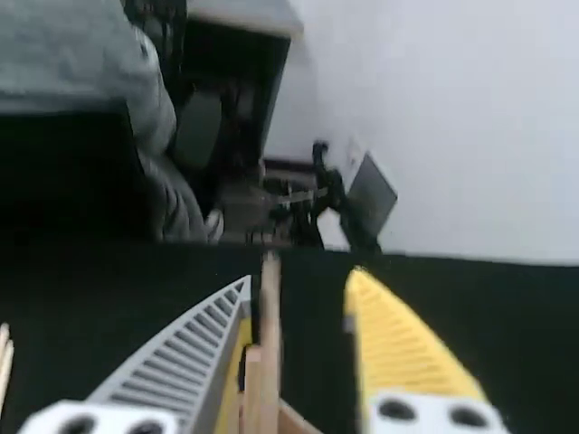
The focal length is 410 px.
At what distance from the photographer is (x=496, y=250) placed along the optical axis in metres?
0.857

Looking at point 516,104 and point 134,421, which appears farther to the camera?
point 516,104

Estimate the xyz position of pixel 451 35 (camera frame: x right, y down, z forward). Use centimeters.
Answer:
(41.8, -42.7, 100.2)

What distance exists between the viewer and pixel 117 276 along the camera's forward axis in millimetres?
376

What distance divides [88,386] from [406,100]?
3.608 ft

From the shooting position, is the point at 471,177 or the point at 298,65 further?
the point at 298,65

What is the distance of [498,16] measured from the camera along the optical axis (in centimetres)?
86.5

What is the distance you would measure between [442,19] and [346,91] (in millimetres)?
508

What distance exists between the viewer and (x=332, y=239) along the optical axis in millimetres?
1335

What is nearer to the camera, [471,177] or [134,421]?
[134,421]

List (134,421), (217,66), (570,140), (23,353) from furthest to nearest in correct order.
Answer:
(217,66) > (570,140) > (23,353) > (134,421)

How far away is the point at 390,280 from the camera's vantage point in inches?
17.86

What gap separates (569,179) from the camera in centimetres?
71.1

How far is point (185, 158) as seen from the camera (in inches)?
28.66

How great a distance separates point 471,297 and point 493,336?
0.170 feet

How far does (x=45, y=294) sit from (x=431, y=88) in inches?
39.72

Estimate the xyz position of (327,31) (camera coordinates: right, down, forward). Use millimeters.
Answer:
(166, -632, 1446)

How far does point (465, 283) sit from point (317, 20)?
1.208 m

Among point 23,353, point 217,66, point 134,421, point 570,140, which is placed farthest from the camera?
point 217,66

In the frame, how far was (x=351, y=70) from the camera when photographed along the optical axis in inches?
58.50

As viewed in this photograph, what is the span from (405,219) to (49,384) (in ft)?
3.319

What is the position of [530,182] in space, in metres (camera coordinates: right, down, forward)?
(0.476, -0.056, 0.784)

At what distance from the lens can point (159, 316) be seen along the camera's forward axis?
0.354 metres
